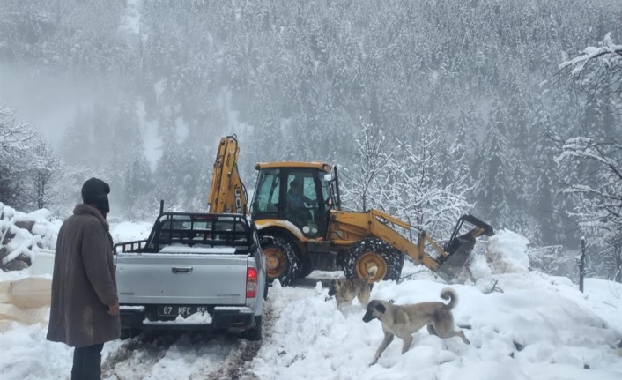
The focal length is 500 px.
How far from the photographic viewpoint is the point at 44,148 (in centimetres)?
4506

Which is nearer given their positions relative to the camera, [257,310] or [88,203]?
[88,203]

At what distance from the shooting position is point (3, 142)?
2623 centimetres

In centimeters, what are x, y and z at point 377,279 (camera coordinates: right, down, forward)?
(149, 200, 1115)

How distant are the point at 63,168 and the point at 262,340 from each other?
44815 mm

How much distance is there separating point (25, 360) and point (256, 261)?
2.93 metres

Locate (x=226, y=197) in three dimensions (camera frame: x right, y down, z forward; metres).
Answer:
(-2.05, 0.17, 12.14)

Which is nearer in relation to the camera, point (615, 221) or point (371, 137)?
point (615, 221)

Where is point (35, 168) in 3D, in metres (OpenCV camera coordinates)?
(-17.72, -1.36, 32.00)

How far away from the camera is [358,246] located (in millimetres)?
11227

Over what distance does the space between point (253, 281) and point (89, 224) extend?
2738 mm

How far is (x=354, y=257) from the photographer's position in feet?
36.6

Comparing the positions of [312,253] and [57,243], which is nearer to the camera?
[57,243]

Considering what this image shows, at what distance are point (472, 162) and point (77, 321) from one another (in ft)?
257

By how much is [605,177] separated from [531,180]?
67708 millimetres

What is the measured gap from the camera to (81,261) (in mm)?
4133

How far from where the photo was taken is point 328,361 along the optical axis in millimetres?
6160

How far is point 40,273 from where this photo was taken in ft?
36.5

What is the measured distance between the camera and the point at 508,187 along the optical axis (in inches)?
2704

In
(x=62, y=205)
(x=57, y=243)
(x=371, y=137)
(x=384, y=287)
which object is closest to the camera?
(x=57, y=243)

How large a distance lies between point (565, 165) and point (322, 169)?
578cm

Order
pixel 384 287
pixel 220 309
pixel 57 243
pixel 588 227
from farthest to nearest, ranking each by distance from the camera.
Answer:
pixel 384 287
pixel 588 227
pixel 220 309
pixel 57 243

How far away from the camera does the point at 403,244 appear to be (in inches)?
454
